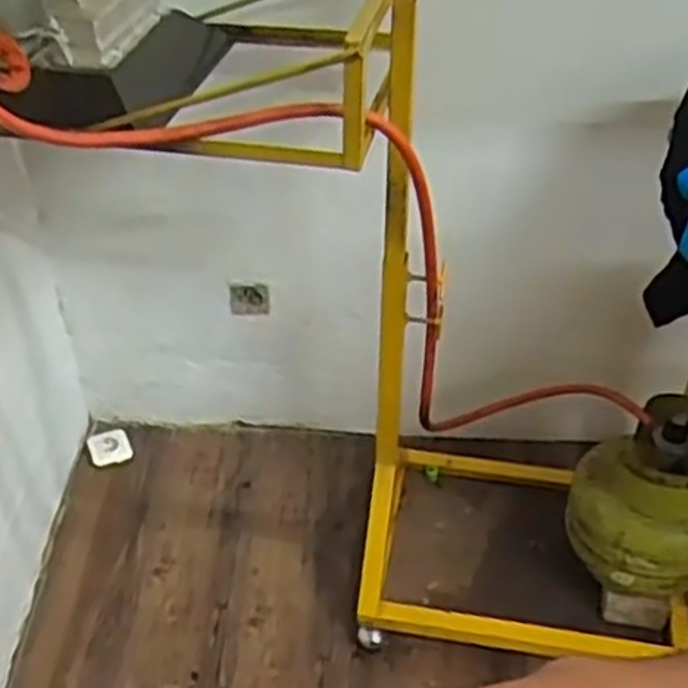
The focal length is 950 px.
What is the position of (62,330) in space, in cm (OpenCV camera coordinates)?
(-56.5, -2.8, 189.3)

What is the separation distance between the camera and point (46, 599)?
1750 mm

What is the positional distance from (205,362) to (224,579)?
18.15 inches

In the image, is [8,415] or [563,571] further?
[563,571]

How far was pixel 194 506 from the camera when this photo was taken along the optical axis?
6.363 ft

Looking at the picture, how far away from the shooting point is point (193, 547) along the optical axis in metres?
1.829

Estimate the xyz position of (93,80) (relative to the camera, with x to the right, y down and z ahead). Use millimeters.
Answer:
(-314, -330, 1184)

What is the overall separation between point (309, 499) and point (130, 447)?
417mm

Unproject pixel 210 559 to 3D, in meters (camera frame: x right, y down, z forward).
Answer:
(-0.256, 0.414, 1.813)

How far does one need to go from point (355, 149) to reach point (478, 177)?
0.517 meters

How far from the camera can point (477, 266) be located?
1736 mm

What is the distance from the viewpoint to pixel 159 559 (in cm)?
183.2

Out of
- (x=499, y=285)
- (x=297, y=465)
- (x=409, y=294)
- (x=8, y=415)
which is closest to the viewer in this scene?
(x=409, y=294)

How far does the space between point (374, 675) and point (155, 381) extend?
0.771 meters

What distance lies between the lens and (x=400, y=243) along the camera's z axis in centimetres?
136.0

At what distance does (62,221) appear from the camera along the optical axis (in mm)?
1701

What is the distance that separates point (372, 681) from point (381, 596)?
0.151m

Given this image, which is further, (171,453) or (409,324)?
(171,453)

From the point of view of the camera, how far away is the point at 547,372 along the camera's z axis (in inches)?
75.95

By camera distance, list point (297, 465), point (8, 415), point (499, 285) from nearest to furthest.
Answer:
point (8, 415)
point (499, 285)
point (297, 465)

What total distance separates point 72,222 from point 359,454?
765 millimetres

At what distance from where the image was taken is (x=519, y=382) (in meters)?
1.936
